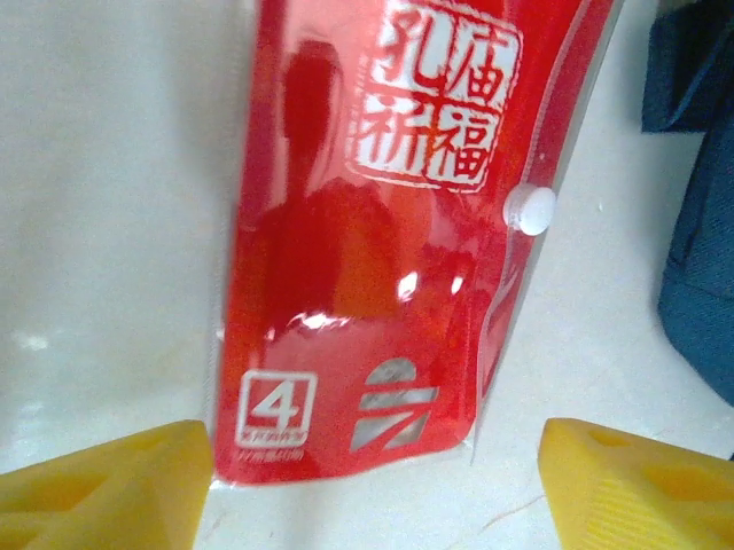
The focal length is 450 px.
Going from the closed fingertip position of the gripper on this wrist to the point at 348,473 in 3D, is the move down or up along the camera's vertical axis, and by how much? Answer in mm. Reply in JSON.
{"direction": "down", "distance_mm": 23}

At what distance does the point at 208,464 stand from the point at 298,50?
8.5 centimetres

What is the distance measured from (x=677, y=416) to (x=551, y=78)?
0.177 metres

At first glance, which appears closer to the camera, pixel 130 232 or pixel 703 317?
pixel 130 232

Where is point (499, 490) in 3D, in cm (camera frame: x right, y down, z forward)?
(5.1, 8.5, 17.3)

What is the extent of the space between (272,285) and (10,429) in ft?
0.208

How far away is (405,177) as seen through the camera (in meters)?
0.098

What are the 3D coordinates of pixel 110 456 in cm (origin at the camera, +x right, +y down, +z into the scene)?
(-4.3, 3.1, 7.5)

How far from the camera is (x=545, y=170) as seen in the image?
11.5cm

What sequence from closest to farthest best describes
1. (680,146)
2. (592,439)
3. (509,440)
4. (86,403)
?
1. (592,439)
2. (86,403)
3. (680,146)
4. (509,440)

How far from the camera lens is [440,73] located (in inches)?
3.63

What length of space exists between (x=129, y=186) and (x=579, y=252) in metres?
0.123

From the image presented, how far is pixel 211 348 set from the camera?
10.5 cm

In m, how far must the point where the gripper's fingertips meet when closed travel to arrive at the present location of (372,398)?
0.026

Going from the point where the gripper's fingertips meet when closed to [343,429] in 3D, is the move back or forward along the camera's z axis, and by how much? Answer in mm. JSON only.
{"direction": "forward", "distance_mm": 26}

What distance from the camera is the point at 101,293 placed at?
9.2cm

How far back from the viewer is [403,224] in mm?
103

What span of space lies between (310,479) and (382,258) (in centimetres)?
6.7

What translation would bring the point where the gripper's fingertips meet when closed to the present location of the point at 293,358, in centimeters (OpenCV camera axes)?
(-1.9, -1.5, 1.3)

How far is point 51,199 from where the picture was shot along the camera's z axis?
82 millimetres

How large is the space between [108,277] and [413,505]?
4.91 inches

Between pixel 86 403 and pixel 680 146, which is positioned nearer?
pixel 86 403

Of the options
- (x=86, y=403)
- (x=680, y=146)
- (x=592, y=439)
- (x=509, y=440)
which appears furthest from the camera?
(x=509, y=440)

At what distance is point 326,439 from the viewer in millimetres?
119

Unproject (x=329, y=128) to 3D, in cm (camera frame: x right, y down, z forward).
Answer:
(-0.8, -2.9, 9.0)

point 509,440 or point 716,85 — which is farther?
point 509,440

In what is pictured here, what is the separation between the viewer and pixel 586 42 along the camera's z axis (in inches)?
4.13
